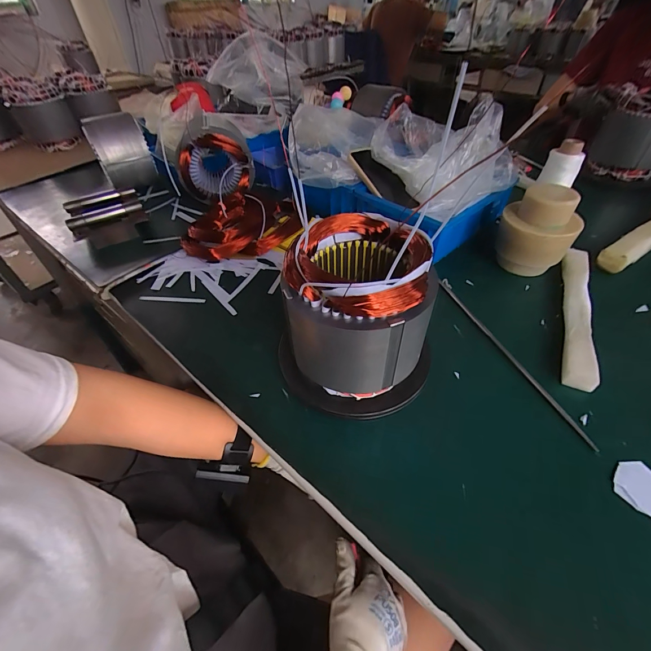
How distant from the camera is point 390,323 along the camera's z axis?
286 millimetres

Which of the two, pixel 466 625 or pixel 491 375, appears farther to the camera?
pixel 491 375

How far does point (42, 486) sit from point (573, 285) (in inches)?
26.31

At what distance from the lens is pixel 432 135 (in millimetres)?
652

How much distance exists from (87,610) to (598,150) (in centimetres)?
118.3

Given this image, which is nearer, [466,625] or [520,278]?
[466,625]

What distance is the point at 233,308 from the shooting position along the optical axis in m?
0.518

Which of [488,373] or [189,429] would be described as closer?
[189,429]

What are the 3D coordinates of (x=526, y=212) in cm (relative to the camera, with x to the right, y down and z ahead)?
(31.1, -17.4, 51.1)

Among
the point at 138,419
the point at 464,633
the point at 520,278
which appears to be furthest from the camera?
the point at 520,278

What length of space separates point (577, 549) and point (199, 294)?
55.3cm

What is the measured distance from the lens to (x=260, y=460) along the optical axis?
420 millimetres

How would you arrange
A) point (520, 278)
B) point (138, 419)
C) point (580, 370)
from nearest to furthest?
point (138, 419) → point (580, 370) → point (520, 278)

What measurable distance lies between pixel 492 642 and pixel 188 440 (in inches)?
12.71

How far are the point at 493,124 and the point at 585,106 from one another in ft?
2.230

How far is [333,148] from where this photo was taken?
729 mm

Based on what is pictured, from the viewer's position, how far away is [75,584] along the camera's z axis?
192mm

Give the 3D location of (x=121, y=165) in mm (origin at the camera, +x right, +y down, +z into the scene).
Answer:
(-461, -363, 746)

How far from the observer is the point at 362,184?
615mm

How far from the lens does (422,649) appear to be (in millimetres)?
410

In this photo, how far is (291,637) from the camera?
38.8 cm

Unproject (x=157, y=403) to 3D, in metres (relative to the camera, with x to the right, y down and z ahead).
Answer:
(-0.180, 0.084, 0.355)

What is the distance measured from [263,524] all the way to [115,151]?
104.8 cm
